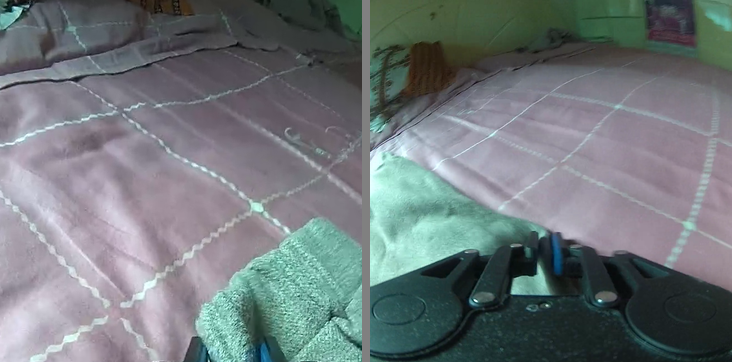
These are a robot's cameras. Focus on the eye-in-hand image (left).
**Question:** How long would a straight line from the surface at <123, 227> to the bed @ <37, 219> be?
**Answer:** 49 millimeters

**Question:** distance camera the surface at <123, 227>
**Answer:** Maybe 236 millimeters.

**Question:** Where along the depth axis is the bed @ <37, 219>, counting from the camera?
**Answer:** Maybe 222 millimeters.

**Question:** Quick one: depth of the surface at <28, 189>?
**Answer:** It's about 241 millimeters away.

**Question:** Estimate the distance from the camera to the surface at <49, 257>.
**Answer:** It's roughly 202 millimeters from the lens.

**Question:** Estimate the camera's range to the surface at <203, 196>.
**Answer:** Its depth is about 289 millimeters.

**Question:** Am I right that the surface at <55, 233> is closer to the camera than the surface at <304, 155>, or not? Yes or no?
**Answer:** Yes.

